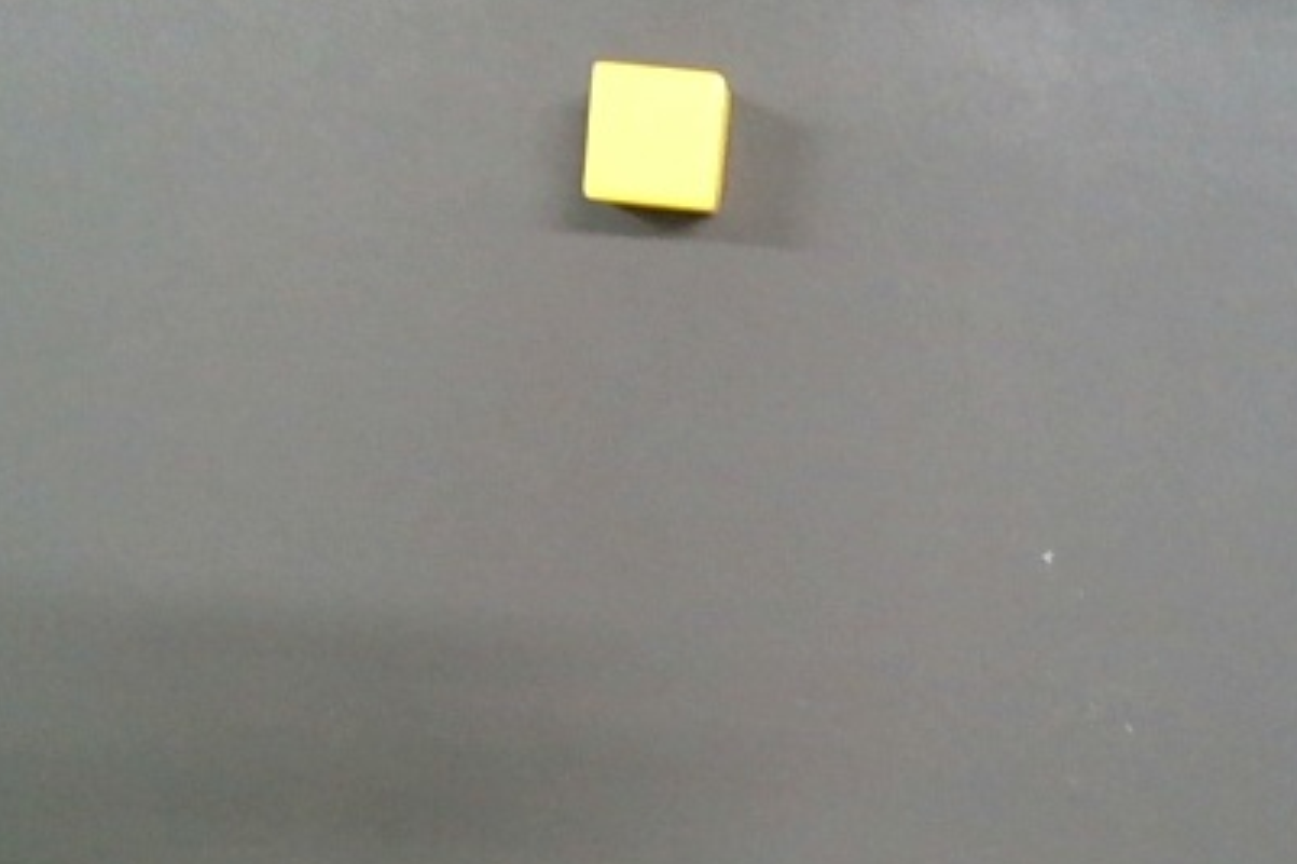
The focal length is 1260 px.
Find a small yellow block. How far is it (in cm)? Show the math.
Position in the image: (661, 121)
Endpoints: (590, 131), (725, 143)
Size in pixels = √((725 - 590)² + (143 - 131)²) = 136 px
Actual size ≈ 5.1 cm
Depth = focal length · actual size / size in pixels = 1260 · 5.1 / 136 = 47.2 cm
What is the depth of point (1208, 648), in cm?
54.3
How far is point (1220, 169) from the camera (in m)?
0.507
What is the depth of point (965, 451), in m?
0.533
